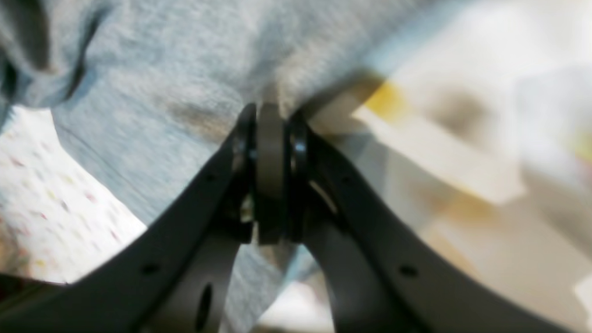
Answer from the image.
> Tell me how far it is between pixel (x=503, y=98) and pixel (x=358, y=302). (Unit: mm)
about 65 millimeters
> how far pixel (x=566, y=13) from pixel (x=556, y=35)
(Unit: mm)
about 5 millimeters
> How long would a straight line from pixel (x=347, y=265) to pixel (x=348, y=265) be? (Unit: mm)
about 1 millimeter
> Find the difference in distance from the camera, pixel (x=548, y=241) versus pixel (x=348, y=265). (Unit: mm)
about 23 millimeters
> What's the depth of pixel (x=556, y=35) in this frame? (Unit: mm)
about 76 millimeters
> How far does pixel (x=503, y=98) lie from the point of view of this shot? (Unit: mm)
about 86 millimeters
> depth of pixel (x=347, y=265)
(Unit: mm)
about 72 millimeters
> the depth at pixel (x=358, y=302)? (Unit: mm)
about 69 millimeters
